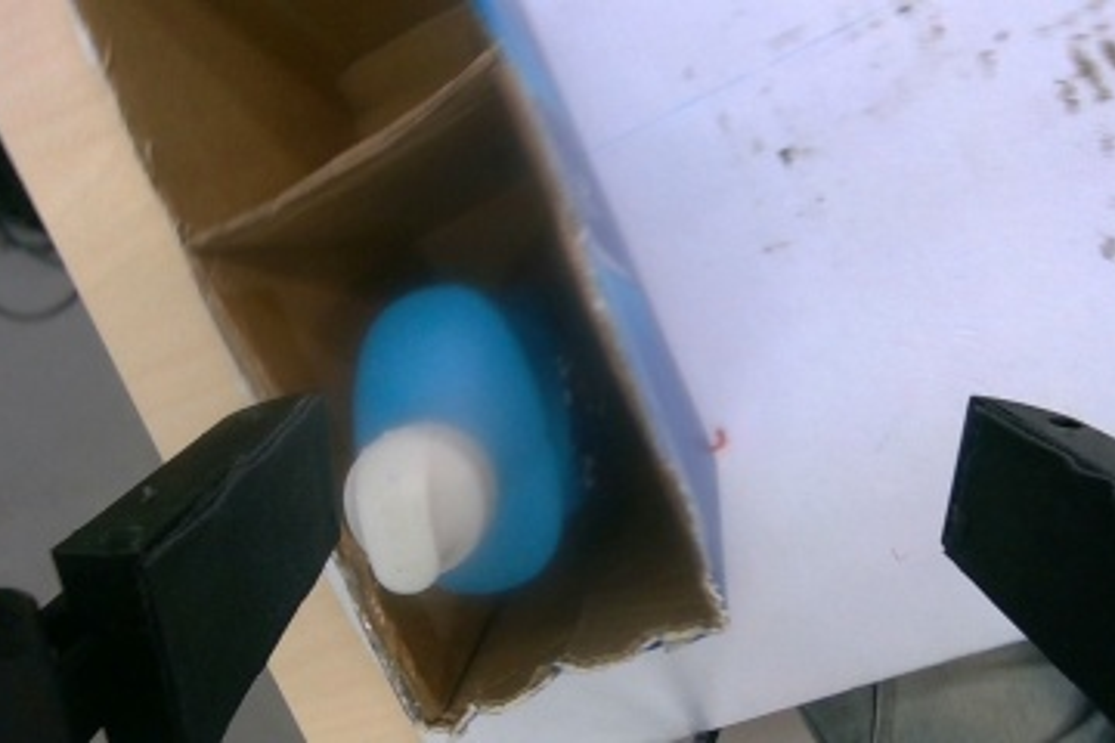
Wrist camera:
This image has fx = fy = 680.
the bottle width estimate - 2 inches.
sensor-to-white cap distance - 5 inches.
